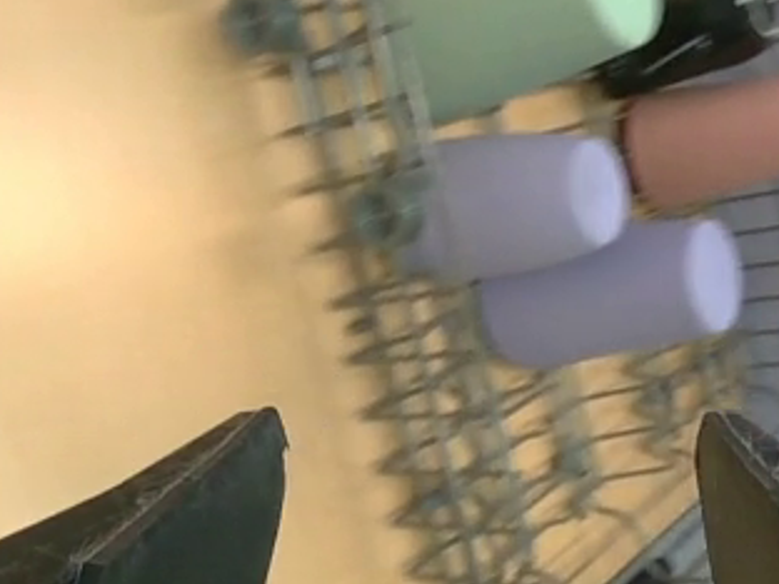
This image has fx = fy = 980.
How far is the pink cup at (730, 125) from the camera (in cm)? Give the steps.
True span ~ 6.9 cm
Edges: (721, 85), (745, 184)
Apparent span = sqrt((745 - 721)**2 + (184 - 85)**2) = 102 px
Distance = focal length * true span / apparent span = 980 * 6.9 / 102 = 66.3 cm
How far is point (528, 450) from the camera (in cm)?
59.6
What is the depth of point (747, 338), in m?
0.845
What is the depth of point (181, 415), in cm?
41.3
